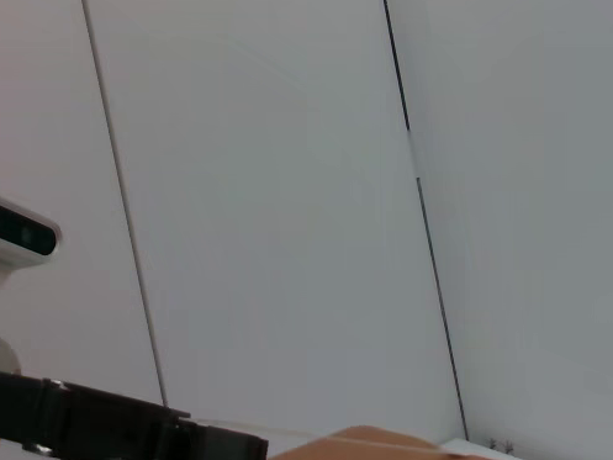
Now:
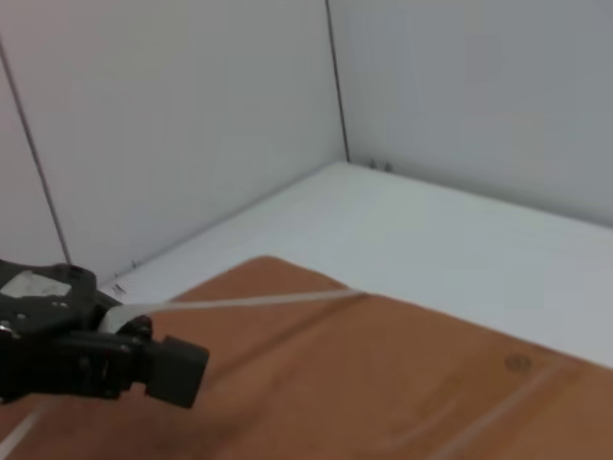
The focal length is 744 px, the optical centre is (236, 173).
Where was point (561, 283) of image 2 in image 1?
out of view
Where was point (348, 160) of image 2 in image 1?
[466, 438]
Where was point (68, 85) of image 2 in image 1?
[199, 348]
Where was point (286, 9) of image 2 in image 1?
[399, 281]
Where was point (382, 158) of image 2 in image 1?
[502, 436]
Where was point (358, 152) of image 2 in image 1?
[476, 428]
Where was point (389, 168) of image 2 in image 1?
[509, 449]
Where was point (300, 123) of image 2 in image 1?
[415, 393]
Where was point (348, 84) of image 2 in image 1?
[462, 355]
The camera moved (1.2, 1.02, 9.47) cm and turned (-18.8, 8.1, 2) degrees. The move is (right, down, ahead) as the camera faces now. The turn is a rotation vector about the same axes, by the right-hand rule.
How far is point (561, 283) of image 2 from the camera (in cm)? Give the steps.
Same point in image 1: out of view, so can't triangulate
Depth ≈ 70.0 cm
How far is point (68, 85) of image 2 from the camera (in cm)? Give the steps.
Same point in image 1: (199, 348)
Lens distortion: small
Without the rotation = (199, 348) rotated by (18.8, -8.1, -2) degrees = (95, 104)
Shift in x = 95 - 68 = 27 px
Pixels from centre = 95 - 236 = -141 px
Depth = (focal length × move right - pixels from centre × move ahead) / shift = (744 × 1.2 - (-141) × 9.47) / 27 = (892.8 - (-1335.27)) / 27 = 2228.07 / 27 = 82.5 cm
